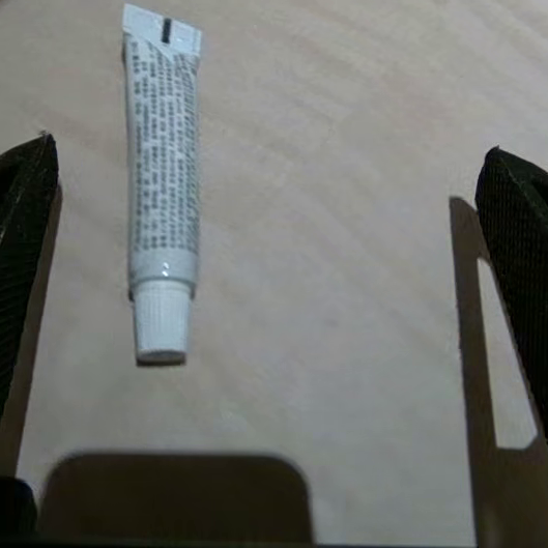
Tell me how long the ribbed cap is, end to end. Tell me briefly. 0.014 m end to end.
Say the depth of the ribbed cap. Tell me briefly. 0.116 m.
